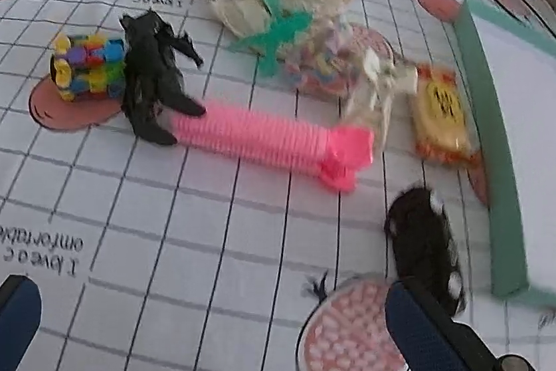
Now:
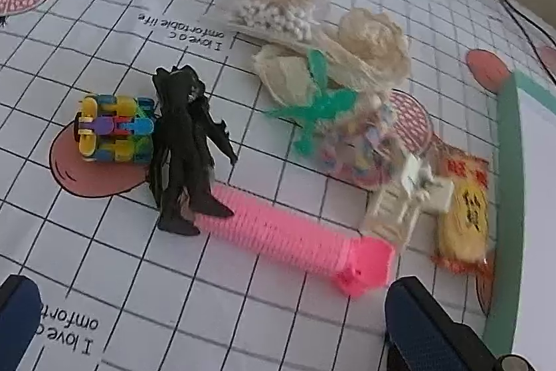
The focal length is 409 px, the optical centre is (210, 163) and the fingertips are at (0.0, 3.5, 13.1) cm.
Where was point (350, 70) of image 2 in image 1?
out of view
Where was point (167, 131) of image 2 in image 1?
[137, 60]
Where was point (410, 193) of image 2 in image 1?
[376, 81]
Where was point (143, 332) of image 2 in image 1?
[130, 246]
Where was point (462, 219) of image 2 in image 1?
[436, 109]
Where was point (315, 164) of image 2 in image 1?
[282, 81]
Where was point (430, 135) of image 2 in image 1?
[392, 57]
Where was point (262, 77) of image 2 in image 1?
[221, 19]
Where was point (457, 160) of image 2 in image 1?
[421, 67]
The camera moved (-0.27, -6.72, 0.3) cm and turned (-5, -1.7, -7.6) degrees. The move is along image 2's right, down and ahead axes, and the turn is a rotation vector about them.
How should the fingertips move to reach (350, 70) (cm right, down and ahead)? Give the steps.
Match in image 1: out of view, so can't triangulate
Depth by eye ≈ 24.5 cm
Right of the camera ≈ 8.9 cm
Down from the camera ≈ -5.9 cm
Offset = (right, down, depth) − fingertips = (8.9, -5.9, 24.5) − (0.0, 3.5, 13.1) = (8.9, -9.4, 11.4) cm
Between the fingers? no
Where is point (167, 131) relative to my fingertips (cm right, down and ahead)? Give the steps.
Match in image 1: (137, 60)
Lens distortion: small
With the camera's turn undone = (137, 60) rotated by (5, 1.7, 7.6) degrees = (165, 13)
Parallax in y = 13 − 131 = -118 px
Pixels from centre = 13 − 163 = -150 px
Depth = (focal length × move down − pixels from centre × move ahead) ÷ parallax = (409 × (-6.72) − (-150) × 0.3) ÷ (-118) = (-2748.48 − (-45)) ÷ (-118) = -2703.48 ÷ (-118) = 22.9 cm
Right of the camera = (x − centre x) × depth ÷ focal length = (167 − 210) × 22.9 ÷ 409 = -2.4 cm
Down from the camera = (y − centre y) × depth ÷ focal length = (131 − 163) × 22.9 ÷ 409 = -1.8 cm
Offset = (right, down, depth) − fingertips = (-2.4, -1.8, 22.9) − (0.0, 3.5, 13.1) = (-2.4, -5.3, 9.8) cm
Between the fingers? no
